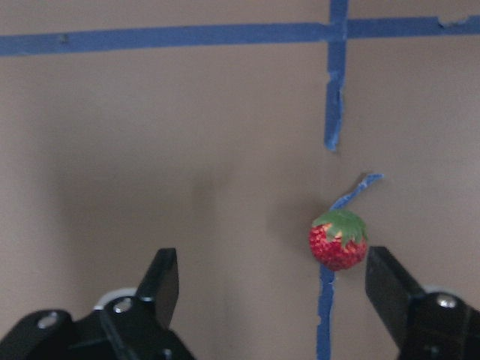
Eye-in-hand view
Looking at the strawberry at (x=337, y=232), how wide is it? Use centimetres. Roughly 3 centimetres.
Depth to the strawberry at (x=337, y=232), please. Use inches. Roughly 7 inches.
